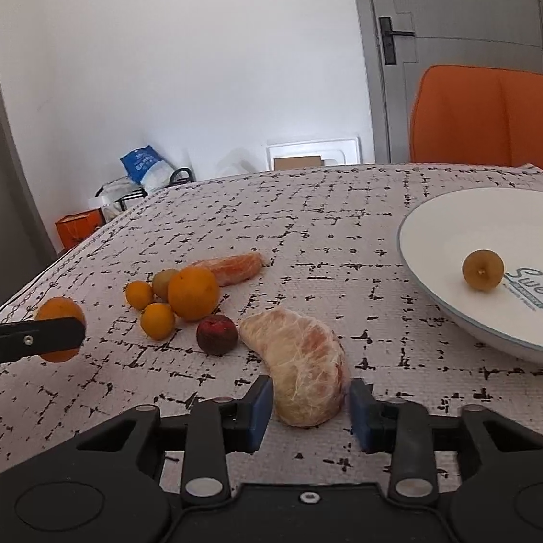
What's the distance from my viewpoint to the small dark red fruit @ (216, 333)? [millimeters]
205 mm
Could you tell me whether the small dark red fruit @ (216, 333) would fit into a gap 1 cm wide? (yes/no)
No
